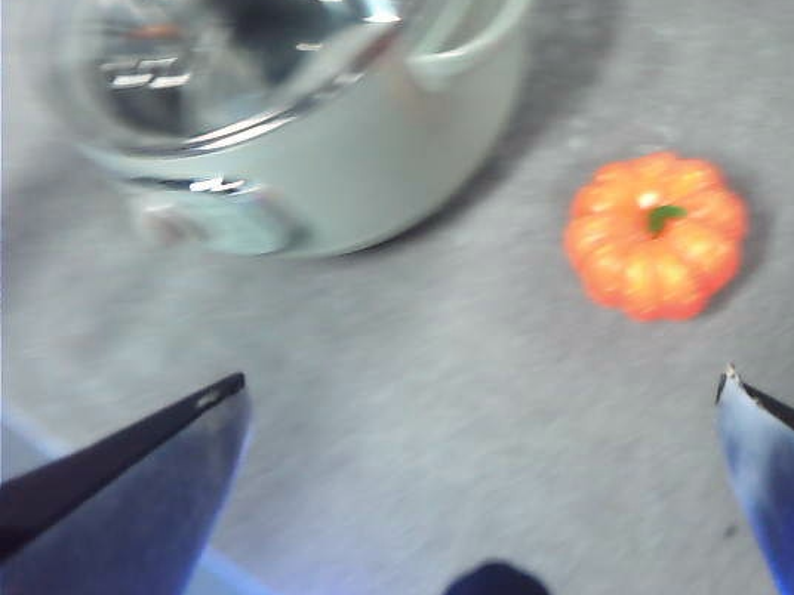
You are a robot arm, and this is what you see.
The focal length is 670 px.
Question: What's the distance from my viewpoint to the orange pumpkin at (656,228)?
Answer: 30.5 centimeters

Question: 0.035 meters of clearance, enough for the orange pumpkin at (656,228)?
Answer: no

